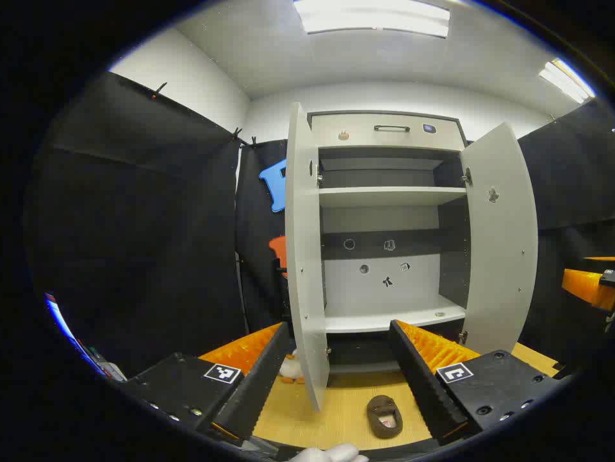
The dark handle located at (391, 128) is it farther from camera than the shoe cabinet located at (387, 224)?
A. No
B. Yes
A

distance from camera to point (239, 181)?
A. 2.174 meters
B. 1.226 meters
B

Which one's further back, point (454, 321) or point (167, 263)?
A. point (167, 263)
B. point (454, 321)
A

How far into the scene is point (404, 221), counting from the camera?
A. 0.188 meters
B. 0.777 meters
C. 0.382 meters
B

